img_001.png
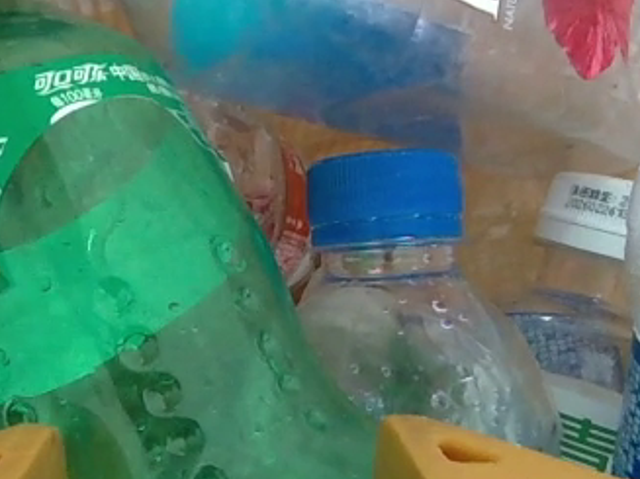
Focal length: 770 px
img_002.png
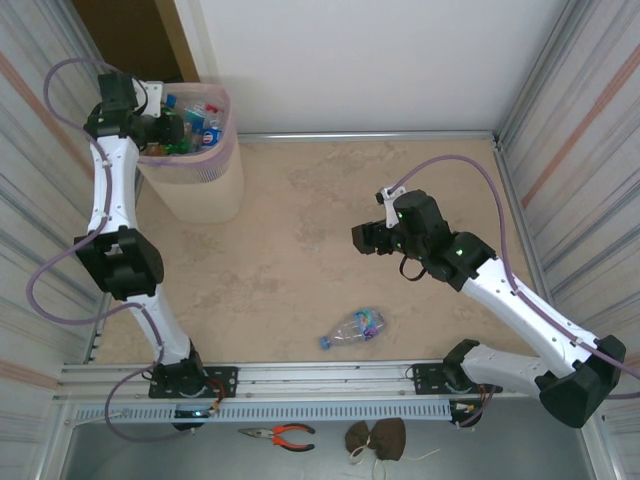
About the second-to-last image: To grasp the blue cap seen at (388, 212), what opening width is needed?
roughly 0.7 in
